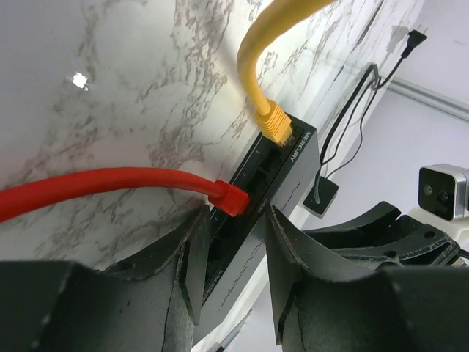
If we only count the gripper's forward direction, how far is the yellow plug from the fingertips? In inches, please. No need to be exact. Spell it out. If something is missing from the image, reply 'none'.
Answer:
one inch
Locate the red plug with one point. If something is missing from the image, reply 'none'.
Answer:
<234, 199>
